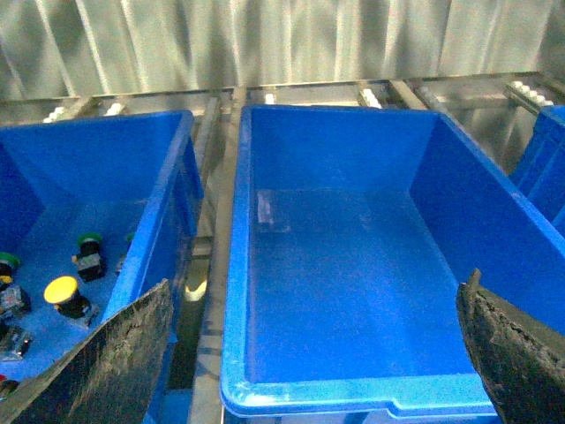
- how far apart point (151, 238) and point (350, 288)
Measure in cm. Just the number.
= 30
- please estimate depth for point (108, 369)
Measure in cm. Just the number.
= 7
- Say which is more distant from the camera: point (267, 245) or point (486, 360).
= point (267, 245)
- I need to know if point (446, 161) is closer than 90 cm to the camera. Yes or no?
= Yes
